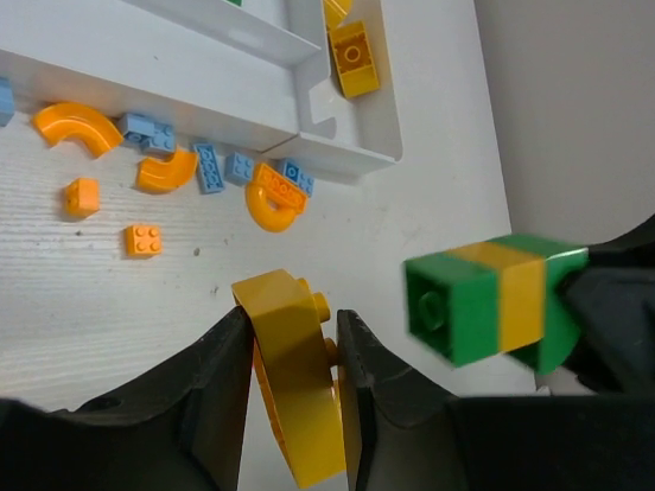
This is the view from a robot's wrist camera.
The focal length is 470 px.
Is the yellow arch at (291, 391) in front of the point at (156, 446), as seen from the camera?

no

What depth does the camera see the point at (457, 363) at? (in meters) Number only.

0.160

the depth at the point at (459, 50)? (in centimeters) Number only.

68.3

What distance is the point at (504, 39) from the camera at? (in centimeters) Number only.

77.4

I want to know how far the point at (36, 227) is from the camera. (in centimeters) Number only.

22.1

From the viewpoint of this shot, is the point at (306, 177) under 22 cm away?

no

